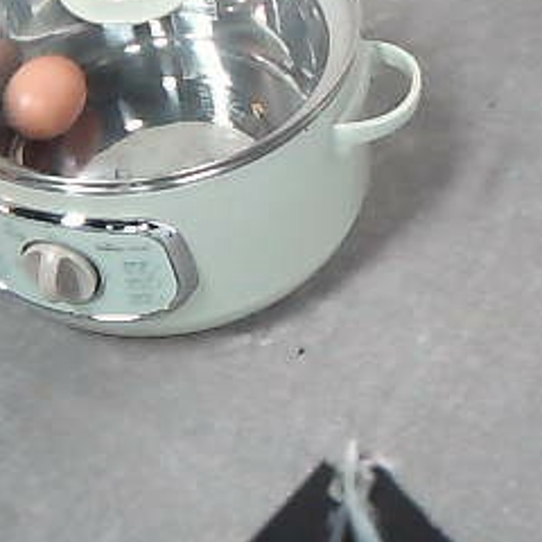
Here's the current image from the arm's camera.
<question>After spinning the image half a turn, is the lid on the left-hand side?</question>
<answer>no</answer>
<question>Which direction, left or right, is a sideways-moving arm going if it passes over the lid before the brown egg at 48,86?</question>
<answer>left</answer>
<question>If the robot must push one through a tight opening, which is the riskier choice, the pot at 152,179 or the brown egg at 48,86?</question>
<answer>the pot</answer>
